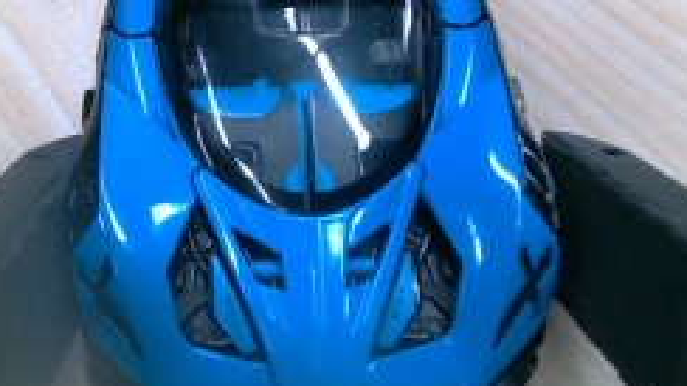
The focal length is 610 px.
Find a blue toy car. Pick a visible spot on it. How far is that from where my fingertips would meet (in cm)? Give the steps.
Where the fingertips would meet: at (312, 170), depth ≈ 11.2 cm
Blue toy car: at (316, 254), depth ≈ 6.9 cm
Forward = object depth - fingertip depth = 6.9 - 11.2 = -4.3 cm
Right of the fingertips ≈ -0.3 cm
Down from the fingertips ≈ 0.7 cm
Straight-line distance = sqrt(forward^2 + right^2 + down^2) = sqrt((-4.3)^2 + (-0.3)^2 + 0.7^2) = 4.4 cm
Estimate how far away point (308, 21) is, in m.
0.080
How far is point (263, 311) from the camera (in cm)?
6.7
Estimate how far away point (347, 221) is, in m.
0.071
